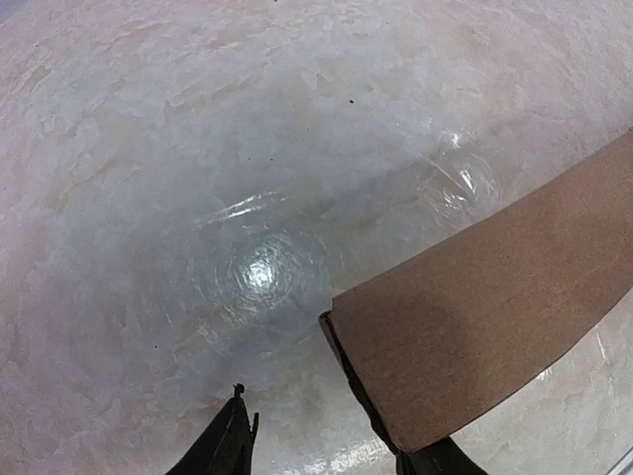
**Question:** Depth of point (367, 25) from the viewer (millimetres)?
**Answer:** 237 millimetres

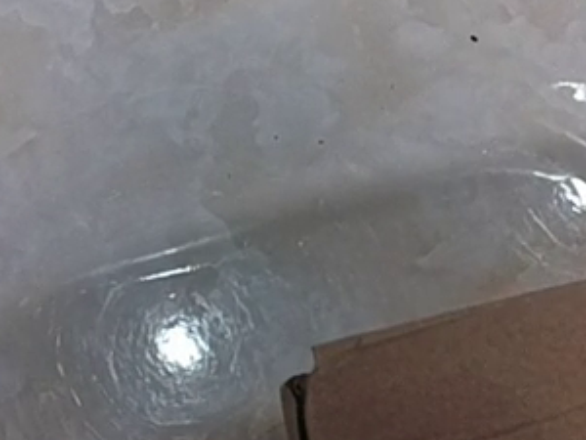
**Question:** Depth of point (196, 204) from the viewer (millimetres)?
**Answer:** 207 millimetres

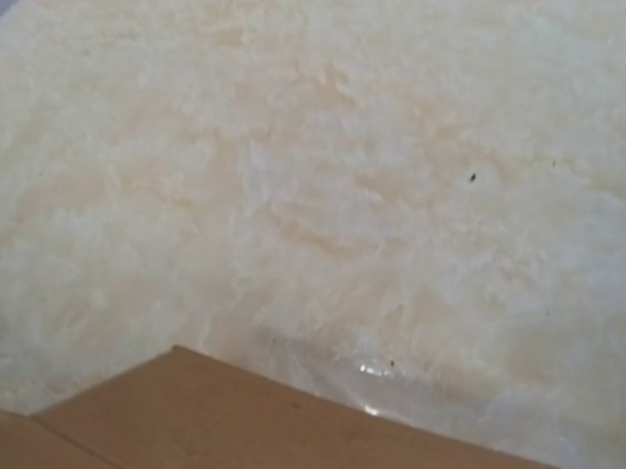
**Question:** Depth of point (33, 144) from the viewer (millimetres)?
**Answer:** 401 millimetres

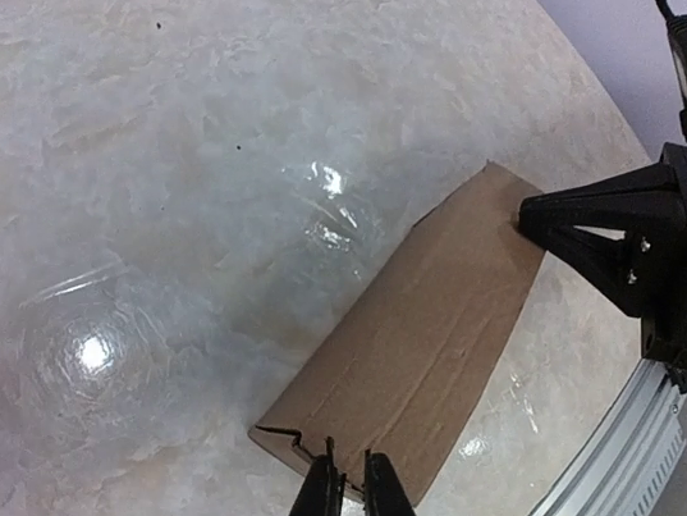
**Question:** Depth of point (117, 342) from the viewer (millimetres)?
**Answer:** 222 millimetres

